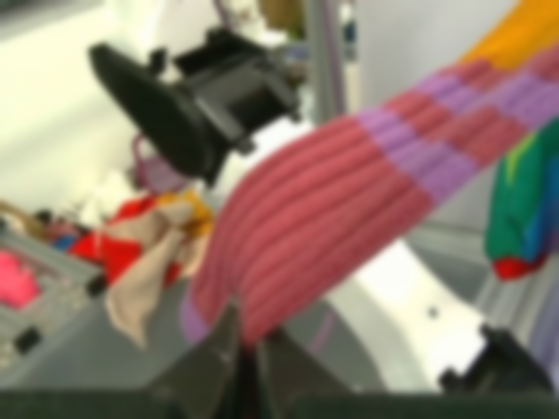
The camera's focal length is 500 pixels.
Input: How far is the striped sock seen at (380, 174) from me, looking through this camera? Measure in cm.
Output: 13.2 cm.
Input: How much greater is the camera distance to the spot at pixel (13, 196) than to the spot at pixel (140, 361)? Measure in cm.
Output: 150.7 cm.
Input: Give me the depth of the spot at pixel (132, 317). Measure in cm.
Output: 53.7 cm.
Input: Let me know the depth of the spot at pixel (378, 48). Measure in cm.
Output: 57.5 cm.
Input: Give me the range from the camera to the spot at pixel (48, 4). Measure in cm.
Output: 198.0 cm.
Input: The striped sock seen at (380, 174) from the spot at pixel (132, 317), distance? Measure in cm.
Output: 46.6 cm.
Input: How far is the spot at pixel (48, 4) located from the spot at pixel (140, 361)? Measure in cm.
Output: 192.0 cm.
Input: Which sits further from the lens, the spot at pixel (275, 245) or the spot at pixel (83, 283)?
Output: The spot at pixel (83, 283).
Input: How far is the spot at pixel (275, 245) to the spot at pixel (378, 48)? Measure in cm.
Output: 50.1 cm.
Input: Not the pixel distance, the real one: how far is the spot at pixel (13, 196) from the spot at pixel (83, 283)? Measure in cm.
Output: 166.3 cm.
